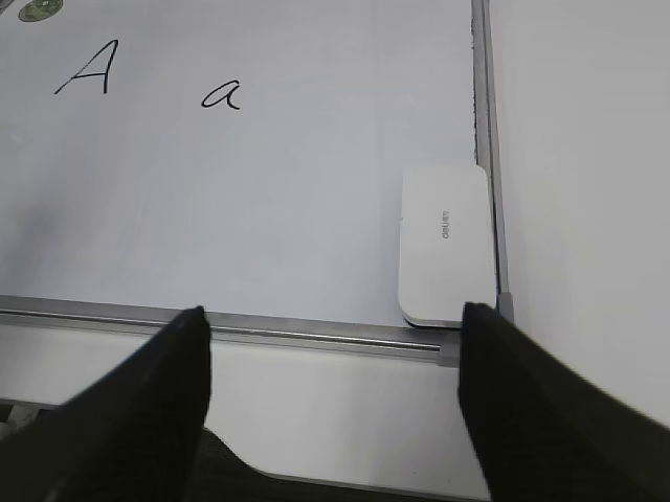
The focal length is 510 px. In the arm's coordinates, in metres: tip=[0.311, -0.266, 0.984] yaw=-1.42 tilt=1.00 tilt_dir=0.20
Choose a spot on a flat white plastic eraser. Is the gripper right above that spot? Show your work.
Flat white plastic eraser: pixel (448, 246)
Spot straight below the gripper: (355, 476)
Offset right in the image ≈ 0.069 m
Offset up in the image ≈ 0.135 m
Image right, in the arm's axes = (cos(yaw), sin(yaw)) = (cos(-1.42), sin(-1.42)) = (0.150, -0.989)
Image up, in the arm's axes = (-sin(yaw), cos(yaw)) = (0.989, 0.150)
Move = offset right * image right + offset up * image up = 0.069 * (0.150, -0.989) + 0.135 * (0.989, 0.150) = (0.144, -0.048) m
Target = tip + move = (0.311, -0.266) + (0.144, -0.048) = (0.455, -0.314) m
Distance to move = sqrt(0.144^2 + (-0.048)^2) = 0.152 m
Lined up (within 0.02 m)? 0.152 >= 0.02, so no
